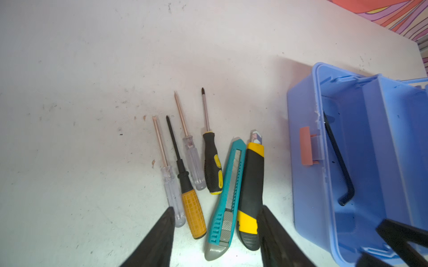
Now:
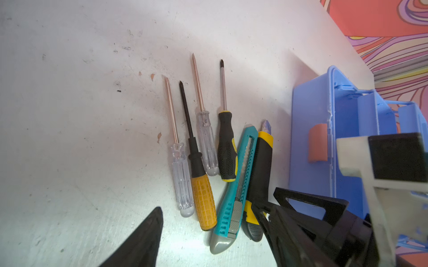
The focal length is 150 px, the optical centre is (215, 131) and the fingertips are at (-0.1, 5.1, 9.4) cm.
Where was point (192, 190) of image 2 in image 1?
[182, 204]
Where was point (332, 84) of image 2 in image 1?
[319, 82]
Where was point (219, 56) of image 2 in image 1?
[200, 85]
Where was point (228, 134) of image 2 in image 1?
[211, 151]
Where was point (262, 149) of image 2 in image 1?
[252, 159]
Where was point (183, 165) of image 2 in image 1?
[173, 183]
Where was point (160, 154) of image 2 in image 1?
[155, 176]
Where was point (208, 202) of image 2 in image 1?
[195, 213]
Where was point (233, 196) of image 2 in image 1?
[223, 207]
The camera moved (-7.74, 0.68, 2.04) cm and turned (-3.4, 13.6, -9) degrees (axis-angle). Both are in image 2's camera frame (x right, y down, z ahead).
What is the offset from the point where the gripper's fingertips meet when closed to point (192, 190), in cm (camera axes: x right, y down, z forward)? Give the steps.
Match in image 1: (182, 204)
Lens distortion: small
With the camera's turn undone = (182, 204) rotated by (3.4, -13.6, 9) degrees = (132, 190)
Shift in x = 132 - 192 = -60 px
Pixels from centre = 132 - 215 = -83 px
Depth = (focal length * move right - pixels from centre * move ahead) / shift = (150 * (-7.74) - (-83) * 2.04) / (-60) = (-1161 - (-169.32)) / (-60) = -991.68 / (-60) = 16.5 cm
Right of the camera: about -2.6 cm
Down from the camera: about 6.2 cm
Offset = (right, down, depth) - fingertips = (-2.6, 6.2, 16.5) - (-0.1, 5.1, 9.4) = (-2.5, 1.1, 7.1) cm
If I closed now, would that point be between the fingertips? no
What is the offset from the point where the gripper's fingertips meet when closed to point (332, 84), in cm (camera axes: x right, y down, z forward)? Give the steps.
Match in image 1: (319, 82)
Lens distortion: small
With the camera's turn undone = (319, 82) rotated by (3.4, -13.6, 9) degrees = (280, 91)
Shift in x = 280 - 332 = -52 px
Pixels from centre = 280 - 215 = 65 px
Depth = (focal length * move right - pixels from centre * move ahead) / shift = (150 * (-7.74) - 65 * 2.04) / (-52) = (-1161 - 132.6) / (-52) = -1293.6 / (-52) = 24.9 cm
Right of the camera: about 19.5 cm
Down from the camera: about -7.3 cm
Offset = (right, down, depth) - fingertips = (19.5, -7.3, 24.9) - (-0.1, 5.1, 9.4) = (19.6, -12.4, 15.5) cm
If I closed now, would that point be between the fingertips? no
